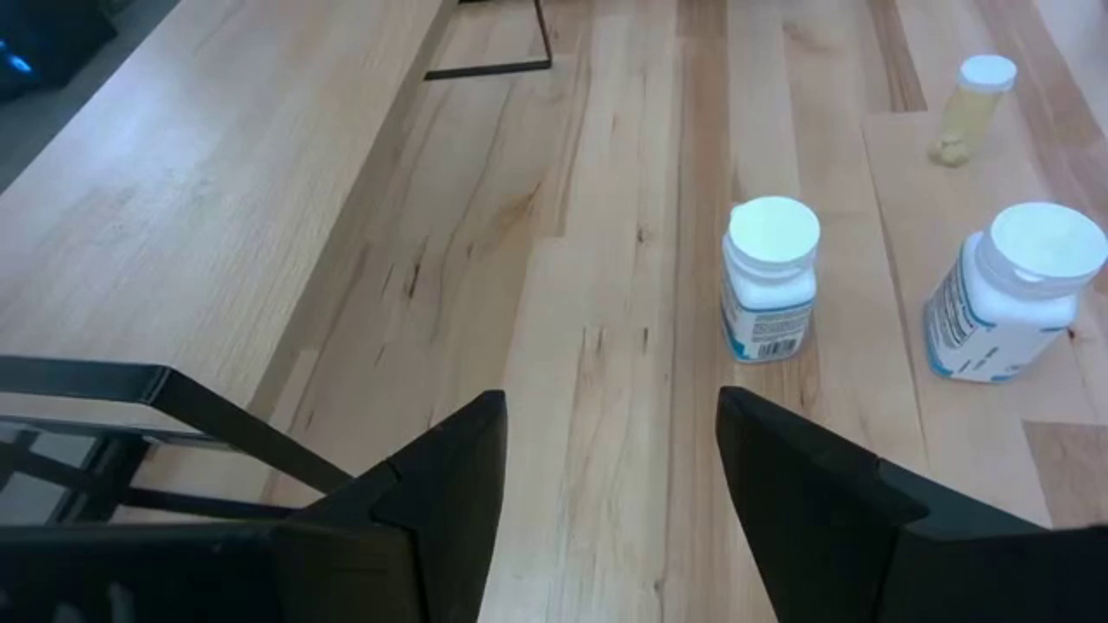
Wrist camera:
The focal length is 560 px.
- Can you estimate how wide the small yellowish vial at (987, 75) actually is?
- 2.5 centimetres
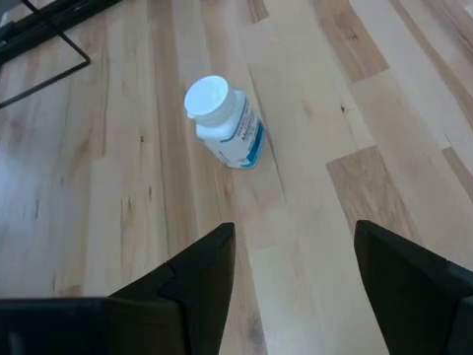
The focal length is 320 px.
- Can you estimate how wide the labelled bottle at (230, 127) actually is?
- 5.0 centimetres
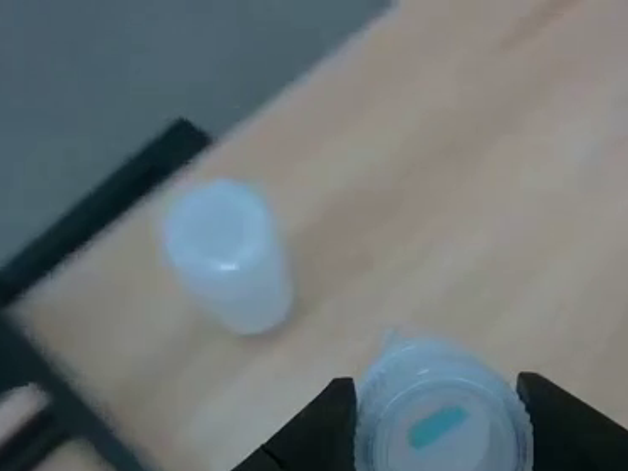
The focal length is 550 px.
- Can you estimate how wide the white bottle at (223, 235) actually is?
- 3.1 centimetres
